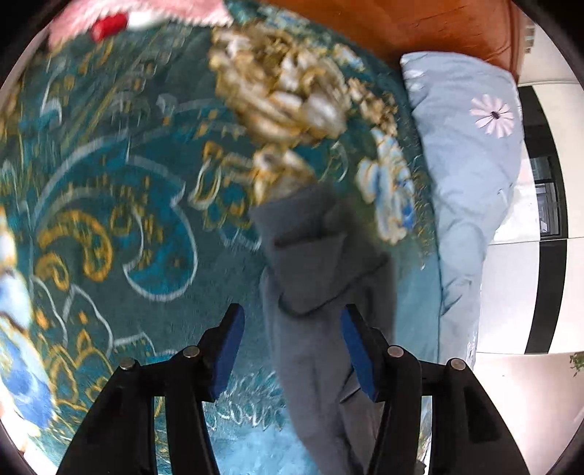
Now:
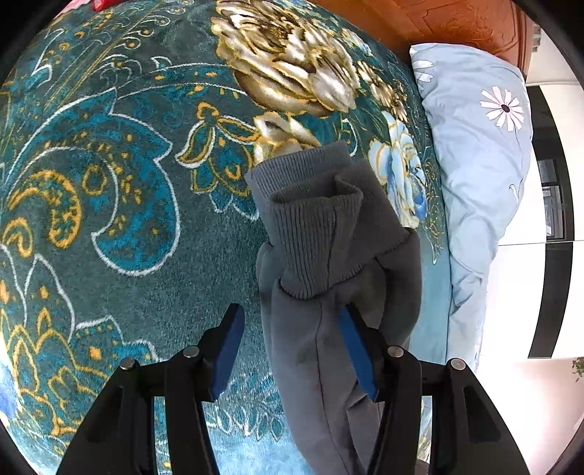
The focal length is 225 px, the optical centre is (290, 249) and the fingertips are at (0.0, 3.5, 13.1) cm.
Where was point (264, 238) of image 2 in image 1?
[265, 262]
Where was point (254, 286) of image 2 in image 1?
[259, 302]
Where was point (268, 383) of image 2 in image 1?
[271, 381]
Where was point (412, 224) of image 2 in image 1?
[399, 236]
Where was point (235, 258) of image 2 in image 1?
[243, 280]
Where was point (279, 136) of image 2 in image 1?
[275, 170]
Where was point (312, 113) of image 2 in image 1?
[305, 142]
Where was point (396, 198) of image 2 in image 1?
[384, 213]
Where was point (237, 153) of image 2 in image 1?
[240, 191]
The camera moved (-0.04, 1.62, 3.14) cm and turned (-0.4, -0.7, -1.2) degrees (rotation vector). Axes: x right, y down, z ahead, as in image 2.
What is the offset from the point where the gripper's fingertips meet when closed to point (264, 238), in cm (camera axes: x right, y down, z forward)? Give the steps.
Match in image 1: (265, 262)
Lens distortion: small
Without the rotation = (265, 262) rotated by (0.4, 0.7, 1.2) degrees = (268, 260)
Disparity in y = 260 − 238 = 22 px
Pixels from centre = 260 − 249 = 11 px
Depth = (focal length × move down − pixels from centre × move ahead) ÷ disparity = (225 × 1.62 − 11 × 3.14) ÷ 22 = (364.5 − 34.54) ÷ 22 = 329.96 ÷ 22 = 15.0 cm
Right of the camera = (x − centre x) × depth ÷ focal length = (264 − 290) × 15.0 ÷ 225 = -1.7 cm
Down from the camera = (y − centre y) × depth ÷ focal length = (238 − 249) × 15.0 ÷ 225 = -0.7 cm
From the fingertips = (right, down, depth) − fingertips = (-1.7, -0.7, 15.0) − (0.0, 3.5, 13.1) = (-1.7, -4.2, 1.9) cm
Between the fingers? no
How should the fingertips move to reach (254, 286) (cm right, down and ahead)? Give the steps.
Match in image 1: (259, 302)
Lens distortion: small
Without the rotation = (259, 302) rotated by (0.4, 0.7, 1.2) degrees = (261, 300)
Disparity in y = 300 − 286 = 14 px
Pixels from centre = 300 − 249 = 51 px
Depth = (focal length × move down − pixels from centre × move ahead) ÷ disparity = (225 × 1.62 − 51 × 3.14) ÷ 14 = (364.5 − 160.14) ÷ 14 = 204.36 ÷ 14 = 14.6 cm
Right of the camera = (x − centre x) × depth ÷ focal length = (254 − 290) × 14.6 ÷ 225 = -2.3 cm
Down from the camera = (y − centre y) × depth ÷ focal length = (286 − 249) × 14.6 ÷ 225 = 2.4 cm
From the fingertips = (right, down, depth) − fingertips = (-2.3, 2.4, 14.6) − (0.0, 3.5, 13.1) = (-2.3, -1.1, 1.5) cm
Between the fingers? no
